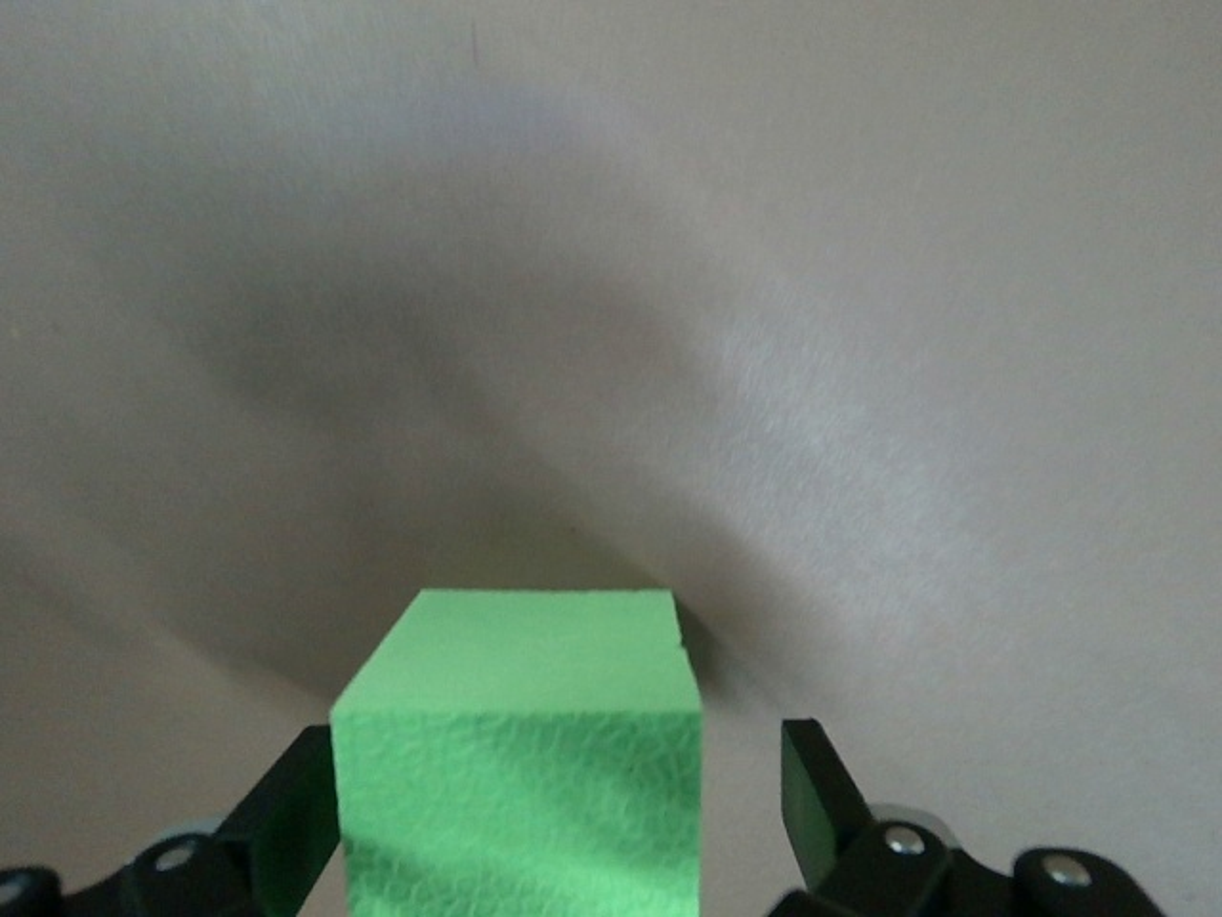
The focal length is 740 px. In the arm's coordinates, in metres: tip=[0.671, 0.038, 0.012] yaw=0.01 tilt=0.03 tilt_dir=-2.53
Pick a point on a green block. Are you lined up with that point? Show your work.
Green block: at (518, 767)
Where the gripper would land: (567, 730)
Gap right in the image ≈ -0.004 m
Gap up in the image ≈ 0.017 m (measured in the arm's xy plane; from this camera angle, the point appears below the landing spot)
Image right, in the arm's axes = (cos(yaw), sin(yaw)) = (cos(0.01), sin(0.01)) = (1.000, 0.010)
Image up, in the arm's axes = (-sin(yaw), cos(yaw)) = (-0.010, 1.000)
Move = gap right · image right + gap up · image up = -0.004 · (1.000, 0.010) + 0.017 · (-0.010, 1.000) = (-0.004, 0.017) m
Target = tip + move = (0.671, 0.038) + (-0.004, 0.017) = (0.667, 0.055) m
Length of the move = √((-0.004)² + 0.017²) = 0.017 m
Lined up (within 0.02 m)? 0.017 < 0.02, so yes
